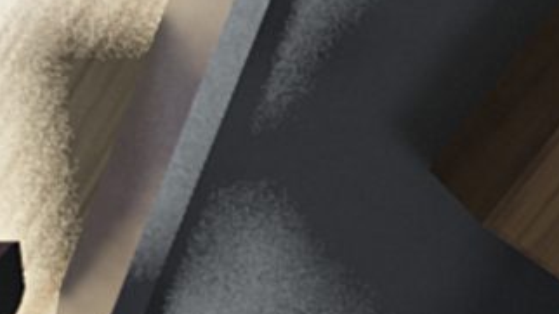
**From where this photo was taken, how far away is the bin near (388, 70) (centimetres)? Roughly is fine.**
15 cm

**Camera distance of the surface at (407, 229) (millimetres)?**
158 mm

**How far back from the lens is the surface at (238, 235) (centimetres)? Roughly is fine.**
15 cm

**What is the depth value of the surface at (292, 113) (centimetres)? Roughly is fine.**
15 cm

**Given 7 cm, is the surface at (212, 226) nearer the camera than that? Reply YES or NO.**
NO

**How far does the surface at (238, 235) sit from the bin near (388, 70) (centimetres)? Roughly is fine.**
4 cm

